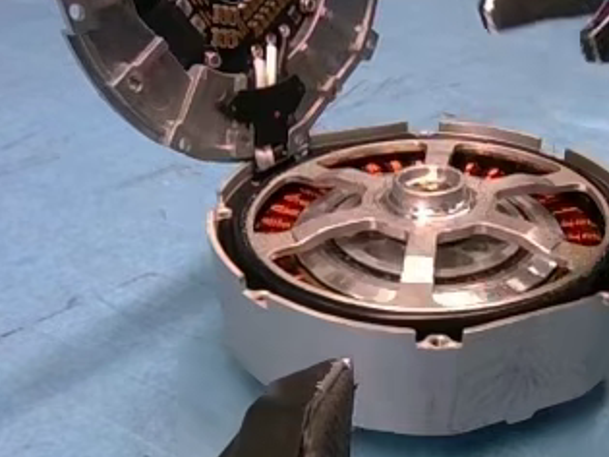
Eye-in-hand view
distance camera to the surface at x=207, y=105 (cm): 17
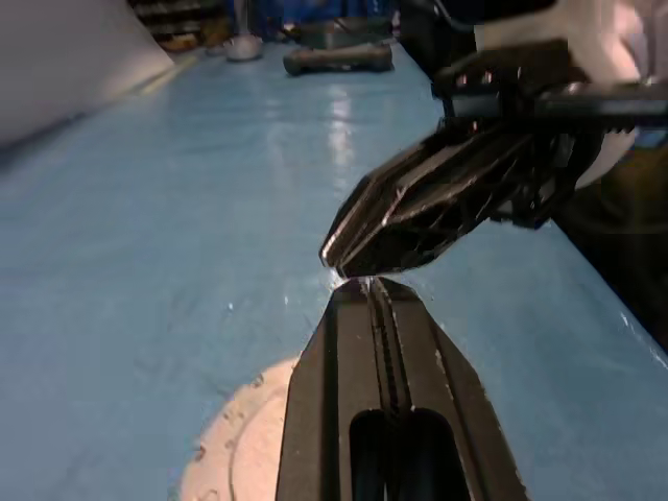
distance camera to the surface at x=330, y=180 (cm): 47
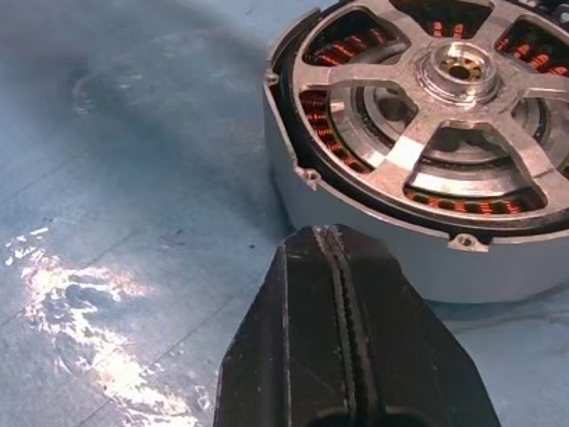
distance camera to the surface at x=380, y=295 (cm): 8
